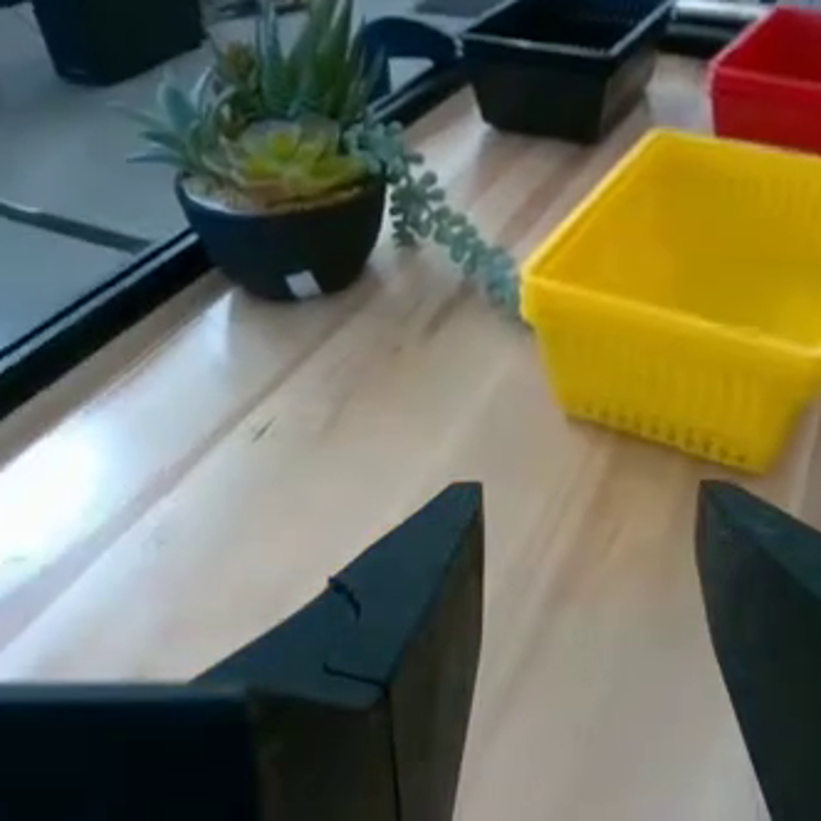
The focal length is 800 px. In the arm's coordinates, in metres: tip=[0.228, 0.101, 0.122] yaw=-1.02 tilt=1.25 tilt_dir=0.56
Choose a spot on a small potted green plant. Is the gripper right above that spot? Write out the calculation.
Small potted green plant: at (270, 139)
Going straight down, the gripper lands: below the picture
Gap right in the picture ≈ -0.130 m
Gap up in the picture ≈ 0.278 m
Picture right, in the arm's axes = (cos(yaw), sin(yaw)) = (cos(-1.02), sin(-1.02)) = (0.523, -0.852)
Picture up, in the arm's axes = (-sin(yaw), cos(yaw)) = (0.852, 0.523)
Move = gap right * picture right + gap up * picture up = -0.130 * (0.523, -0.852) + 0.278 * (0.852, 0.523) = (0.169, 0.256) m
Goal = tip + move = (0.228, 0.101) + (0.169, 0.256) = (0.397, 0.357) m
Length of the move = sqrt(0.169^2 + 0.256^2) = 0.307 m
Lined up (within 0.02 m)? 0.307 >= 0.02, so no
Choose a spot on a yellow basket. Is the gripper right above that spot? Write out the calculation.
Yellow basket: at (696, 275)
Going straight down, the gripper lands: below the picture
Gap right in the picture ≈ 0.071 m
Gap up in the picture ≈ 0.282 m
Picture right, in the arm's axes = (cos(yaw), sin(yaw)) = (cos(-1.02), sin(-1.02)) = (0.523, -0.852)
Picture up, in the arm's axes = (-sin(yaw), cos(yaw)) = (0.852, 0.523)
Move = gap right * picture right + gap up * picture up = 0.071 * (0.523, -0.852) + 0.282 * (0.852, 0.523) = (0.277, 0.087) m
Goal = tip + move = (0.228, 0.101) + (0.277, 0.087) = (0.505, 0.188) m
Length of the move = sqrt(0.277^2 + 0.087^2) = 0.290 m
Lined up (within 0.02 m)? 0.290 >= 0.02, so no
